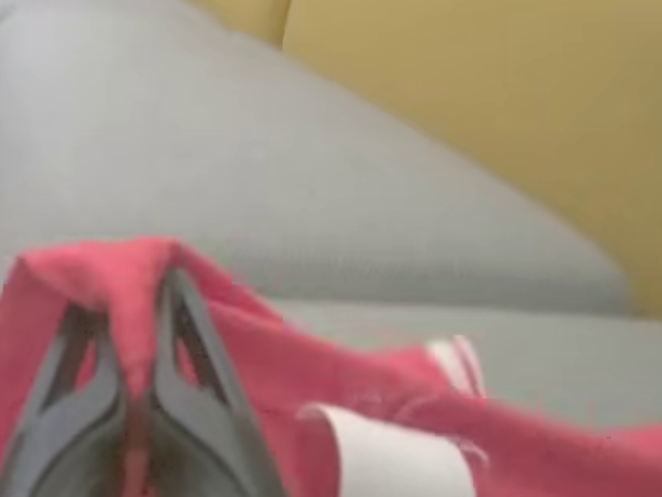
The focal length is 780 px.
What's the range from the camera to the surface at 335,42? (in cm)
147.5 cm

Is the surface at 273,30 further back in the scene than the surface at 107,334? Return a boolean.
true

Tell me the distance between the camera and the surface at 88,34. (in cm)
113.8 cm

